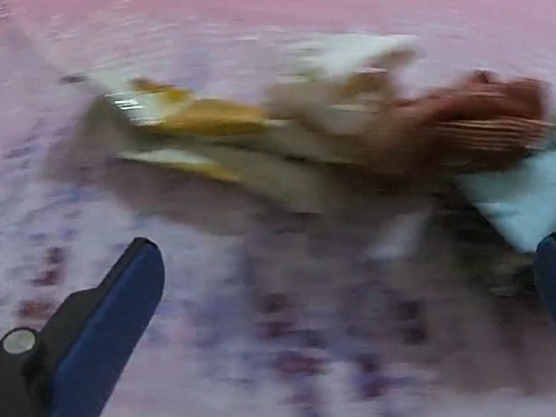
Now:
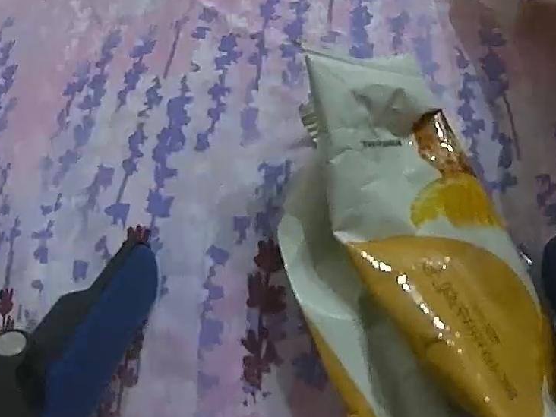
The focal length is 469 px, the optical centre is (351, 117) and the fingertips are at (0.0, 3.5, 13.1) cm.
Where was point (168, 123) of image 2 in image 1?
[79, 182]
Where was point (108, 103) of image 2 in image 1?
[38, 166]
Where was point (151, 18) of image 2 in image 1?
[70, 108]
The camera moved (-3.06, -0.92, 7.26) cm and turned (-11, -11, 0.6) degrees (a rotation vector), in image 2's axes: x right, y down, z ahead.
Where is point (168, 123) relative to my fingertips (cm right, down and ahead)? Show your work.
Same point in image 1: (79, 182)
Lens distortion: too large to triangulate
Estimated depth ~ 14.0 cm
Right of the camera ~ -5.8 cm
Down from the camera ~ 0.2 cm
Offset = (right, down, depth) - fingertips = (-5.8, 0.2, 14.0) - (0.0, 3.5, 13.1) = (-5.8, -3.3, 0.9) cm
If I closed now, would that point be between the fingertips? no
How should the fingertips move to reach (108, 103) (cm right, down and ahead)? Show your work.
Same point in image 1: (38, 166)
Lens distortion: too large to triangulate
Estimated depth ~ 14.5 cm
Right of the camera ~ -8.3 cm
Down from the camera ~ -0.5 cm
Offset = (right, down, depth) - fingertips = (-8.3, -0.5, 14.5) - (0.0, 3.5, 13.1) = (-8.3, -4.0, 1.4) cm
If I closed now, would that point be between the fingertips? no
